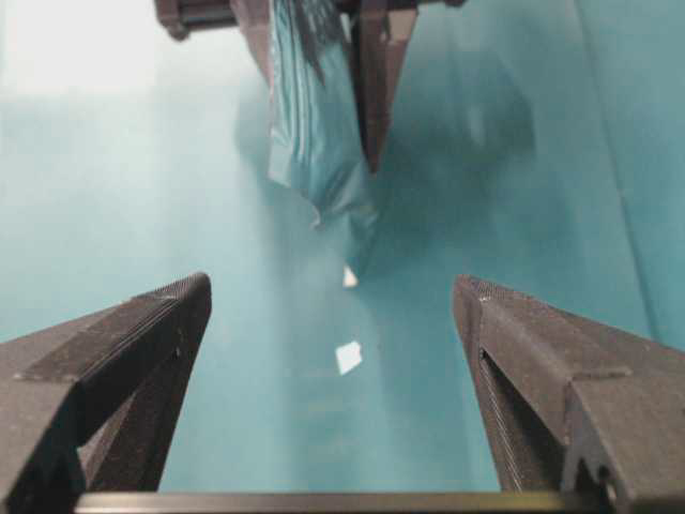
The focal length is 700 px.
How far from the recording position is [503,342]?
0.127 meters

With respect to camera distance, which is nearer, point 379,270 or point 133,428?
point 133,428

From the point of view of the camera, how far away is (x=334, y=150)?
239 millimetres

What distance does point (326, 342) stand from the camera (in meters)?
0.356

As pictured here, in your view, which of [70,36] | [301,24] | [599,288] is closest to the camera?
[301,24]

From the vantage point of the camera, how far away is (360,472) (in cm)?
34.0

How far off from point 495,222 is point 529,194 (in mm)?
25

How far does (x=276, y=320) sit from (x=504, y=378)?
23.8 centimetres

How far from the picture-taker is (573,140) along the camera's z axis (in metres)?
0.384

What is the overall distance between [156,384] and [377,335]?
23.2 cm

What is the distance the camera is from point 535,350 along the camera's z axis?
0.358ft

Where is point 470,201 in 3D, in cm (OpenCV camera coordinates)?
(7.1, -3.5, 37.5)

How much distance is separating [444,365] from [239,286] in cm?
11.3

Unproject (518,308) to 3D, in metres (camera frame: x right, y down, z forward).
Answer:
(0.032, 0.007, 0.122)

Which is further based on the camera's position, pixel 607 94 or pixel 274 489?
pixel 607 94

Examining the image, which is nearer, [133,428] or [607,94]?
[133,428]

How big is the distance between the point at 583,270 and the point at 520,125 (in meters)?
0.087

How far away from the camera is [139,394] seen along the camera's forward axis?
0.411 ft

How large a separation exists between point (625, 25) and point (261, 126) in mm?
218

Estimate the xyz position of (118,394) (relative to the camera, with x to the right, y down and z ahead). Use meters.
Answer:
(-0.034, 0.020, 0.108)

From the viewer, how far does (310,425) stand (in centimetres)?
34.5

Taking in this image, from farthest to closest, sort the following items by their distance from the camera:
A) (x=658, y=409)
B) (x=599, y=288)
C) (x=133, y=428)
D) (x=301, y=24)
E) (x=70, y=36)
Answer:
(x=70, y=36), (x=599, y=288), (x=301, y=24), (x=133, y=428), (x=658, y=409)

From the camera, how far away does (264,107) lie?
1.278ft
